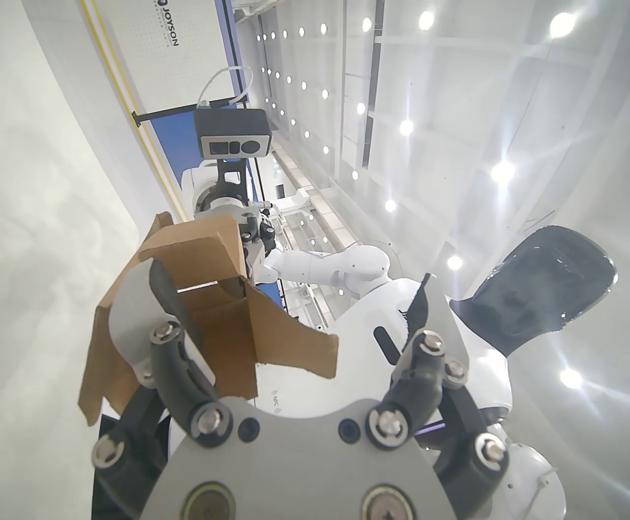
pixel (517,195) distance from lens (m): 3.33
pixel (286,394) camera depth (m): 0.43
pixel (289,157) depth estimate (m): 7.54
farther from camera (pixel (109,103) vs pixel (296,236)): pixel (296,236)
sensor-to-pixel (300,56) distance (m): 5.88
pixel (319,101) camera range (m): 6.05
